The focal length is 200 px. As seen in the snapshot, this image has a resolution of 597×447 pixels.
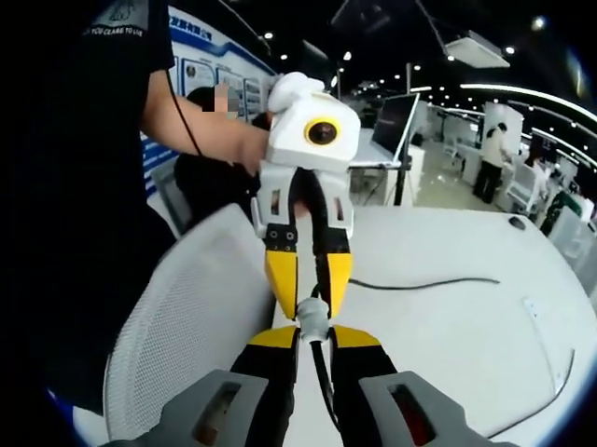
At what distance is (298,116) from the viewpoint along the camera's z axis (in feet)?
0.401

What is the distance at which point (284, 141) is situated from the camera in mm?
136

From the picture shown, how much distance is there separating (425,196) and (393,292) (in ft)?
8.789

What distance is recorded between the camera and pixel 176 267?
0.733ft

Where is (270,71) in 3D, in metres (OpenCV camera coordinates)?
(-0.695, -2.989, 2.712)

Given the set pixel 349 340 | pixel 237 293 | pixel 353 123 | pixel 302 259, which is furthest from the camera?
pixel 302 259

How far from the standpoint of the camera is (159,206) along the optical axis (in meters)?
1.011

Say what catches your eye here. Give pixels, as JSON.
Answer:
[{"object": "cable", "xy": [324, 370]}]

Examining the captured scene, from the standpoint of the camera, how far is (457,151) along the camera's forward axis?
330.3 centimetres

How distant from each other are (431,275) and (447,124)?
17.751 ft

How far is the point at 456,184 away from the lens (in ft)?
9.426

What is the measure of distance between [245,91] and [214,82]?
2.656 ft

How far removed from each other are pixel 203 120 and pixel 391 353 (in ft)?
1.488

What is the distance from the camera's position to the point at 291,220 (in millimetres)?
149

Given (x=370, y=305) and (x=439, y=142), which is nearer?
(x=370, y=305)

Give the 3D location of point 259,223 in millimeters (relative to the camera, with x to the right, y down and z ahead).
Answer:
(-36, -6, 144)

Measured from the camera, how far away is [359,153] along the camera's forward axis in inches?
25.60

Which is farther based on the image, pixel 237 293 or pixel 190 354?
pixel 237 293
